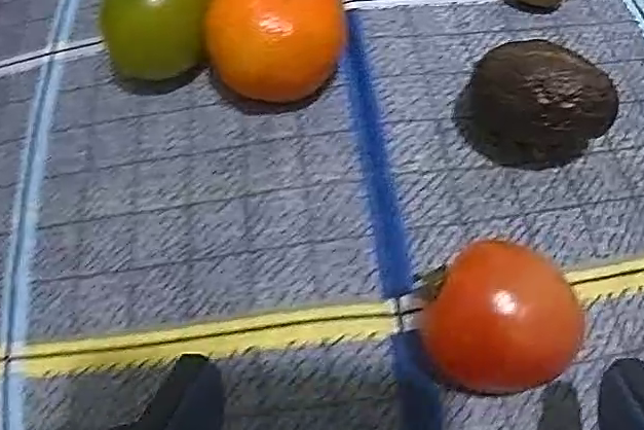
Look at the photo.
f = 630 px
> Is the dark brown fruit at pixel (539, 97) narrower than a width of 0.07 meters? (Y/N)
Y
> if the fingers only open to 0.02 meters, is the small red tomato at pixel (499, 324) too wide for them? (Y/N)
Y
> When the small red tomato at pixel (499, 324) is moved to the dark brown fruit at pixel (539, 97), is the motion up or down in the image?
Up
